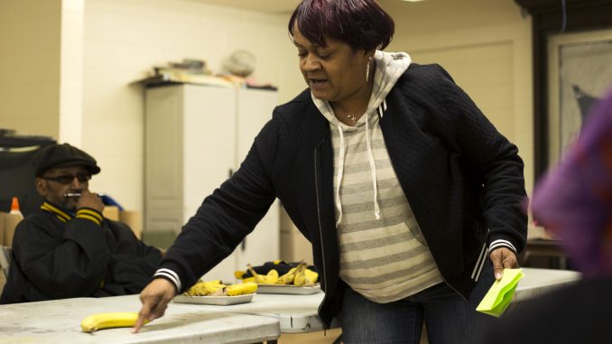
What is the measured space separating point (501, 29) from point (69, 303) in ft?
19.5

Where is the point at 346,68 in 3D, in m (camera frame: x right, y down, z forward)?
(0.09, -0.23, 1.93)

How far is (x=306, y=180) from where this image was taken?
2.00 meters

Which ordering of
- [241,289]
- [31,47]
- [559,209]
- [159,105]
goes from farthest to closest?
[159,105], [31,47], [241,289], [559,209]

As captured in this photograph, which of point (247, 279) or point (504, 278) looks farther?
point (247, 279)

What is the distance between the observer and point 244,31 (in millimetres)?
8062

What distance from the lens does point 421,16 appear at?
26.7 feet

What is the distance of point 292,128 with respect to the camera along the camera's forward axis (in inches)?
81.0

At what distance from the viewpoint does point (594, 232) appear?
55 cm

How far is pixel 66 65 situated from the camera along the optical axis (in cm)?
528

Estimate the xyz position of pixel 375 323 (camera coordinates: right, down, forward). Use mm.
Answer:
(160, 351, 2023)

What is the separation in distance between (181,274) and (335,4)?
688mm

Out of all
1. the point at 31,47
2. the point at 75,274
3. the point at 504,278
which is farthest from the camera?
the point at 31,47

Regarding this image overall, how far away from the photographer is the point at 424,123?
1.96 metres

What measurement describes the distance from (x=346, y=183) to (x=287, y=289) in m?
0.67

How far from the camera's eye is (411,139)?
1.93 meters

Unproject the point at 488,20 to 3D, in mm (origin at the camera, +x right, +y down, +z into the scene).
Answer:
(1594, -1322, 7617)

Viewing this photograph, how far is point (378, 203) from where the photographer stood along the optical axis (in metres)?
1.92

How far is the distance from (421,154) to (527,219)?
297mm

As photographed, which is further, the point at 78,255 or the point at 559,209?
the point at 78,255

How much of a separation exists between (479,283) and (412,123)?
41 centimetres

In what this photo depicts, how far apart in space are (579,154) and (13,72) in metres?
5.55
